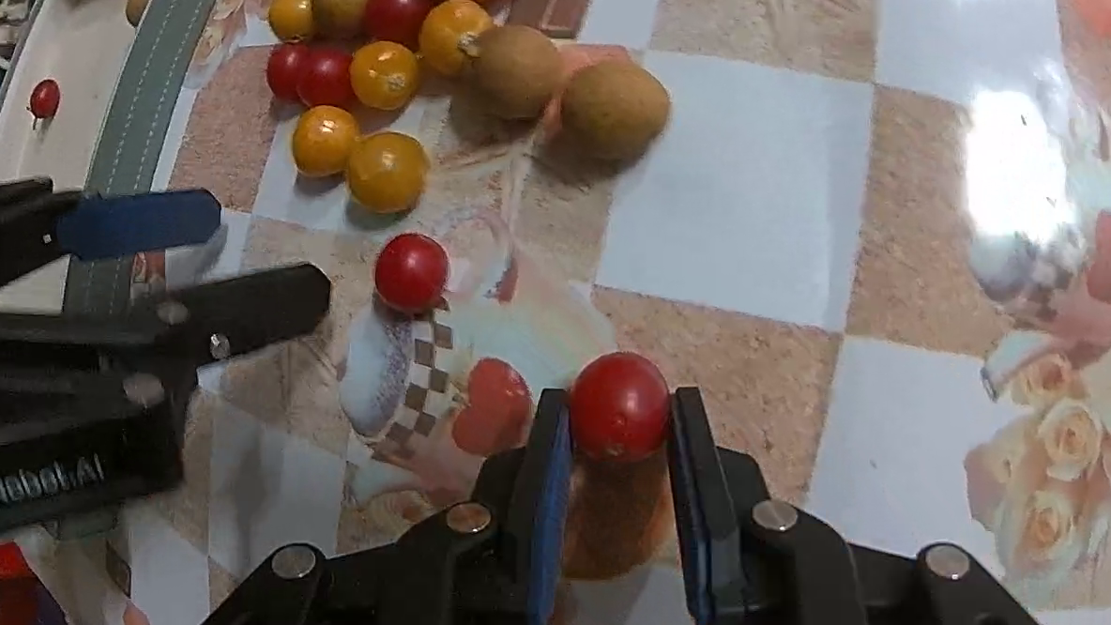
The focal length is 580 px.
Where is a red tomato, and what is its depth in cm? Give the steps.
Position in the image: (617, 400)
Endpoints: (619, 352), (619, 461)
Size in the image = 461 - 352 = 109 px
True size ≈ 2.2 cm
Depth = focal length · true size / size in the image = 580 · 2.2 / 109 = 11.7 cm
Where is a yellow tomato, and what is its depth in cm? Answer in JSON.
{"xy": [388, 167], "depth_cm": 14.4}
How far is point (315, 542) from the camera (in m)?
0.149
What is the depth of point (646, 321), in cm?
14.1
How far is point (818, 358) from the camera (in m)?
0.131
